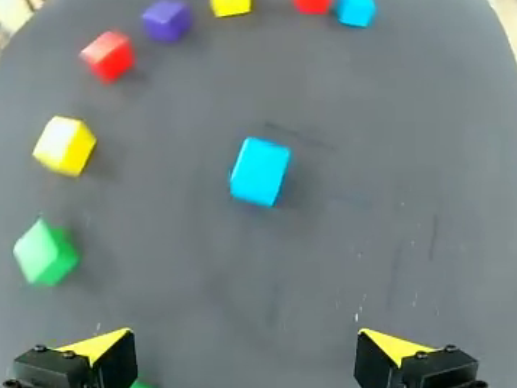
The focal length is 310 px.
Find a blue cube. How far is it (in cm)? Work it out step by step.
Position in the image: (259, 173)
Opposite edges: (249, 201), (269, 141)
Size in the image = sqrt((269 - 249)^2 + (201 - 141)^2) = 63 px
Actual size ≈ 4.1 cm
Depth = focal length * actual size / size in the image = 310 * 4.1 / 63 = 20.2 cm
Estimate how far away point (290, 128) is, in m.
0.23
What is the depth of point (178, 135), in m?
0.22
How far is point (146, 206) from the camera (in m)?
0.20
